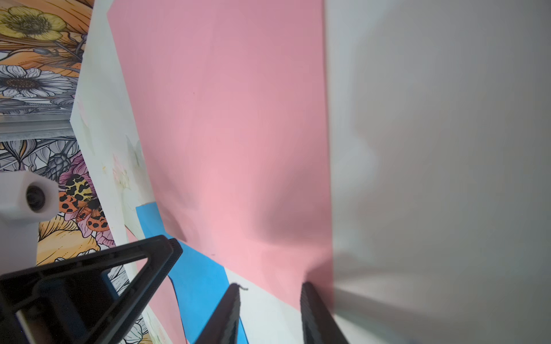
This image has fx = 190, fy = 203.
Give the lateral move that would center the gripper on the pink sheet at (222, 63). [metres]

left by 0.022 meters

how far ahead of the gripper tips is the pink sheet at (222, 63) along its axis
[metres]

0.032 meters

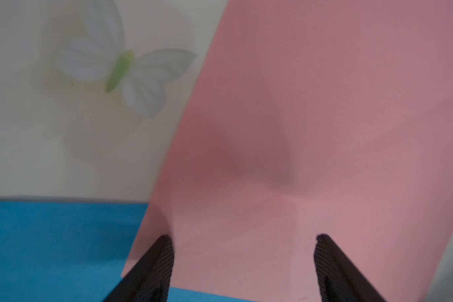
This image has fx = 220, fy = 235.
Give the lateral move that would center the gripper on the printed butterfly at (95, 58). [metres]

left by 0.056 meters

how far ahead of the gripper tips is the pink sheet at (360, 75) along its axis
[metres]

0.050 meters

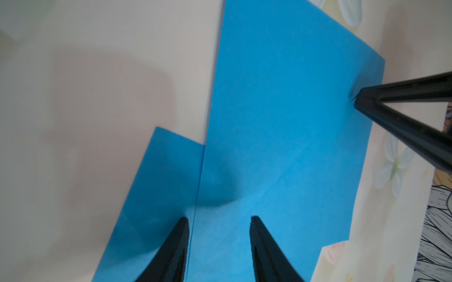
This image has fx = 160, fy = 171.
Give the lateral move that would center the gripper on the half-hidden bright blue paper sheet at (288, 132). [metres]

right by 0.050 meters

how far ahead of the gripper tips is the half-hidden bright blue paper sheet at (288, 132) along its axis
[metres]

0.046 meters

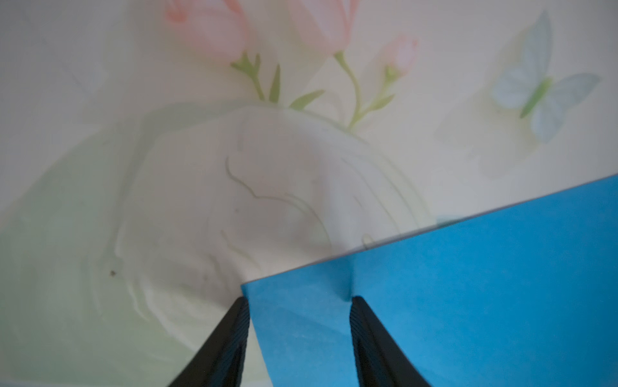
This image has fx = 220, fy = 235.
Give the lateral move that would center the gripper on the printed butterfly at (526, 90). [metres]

right by 0.088 meters

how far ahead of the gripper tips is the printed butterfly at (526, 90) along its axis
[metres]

0.029 meters

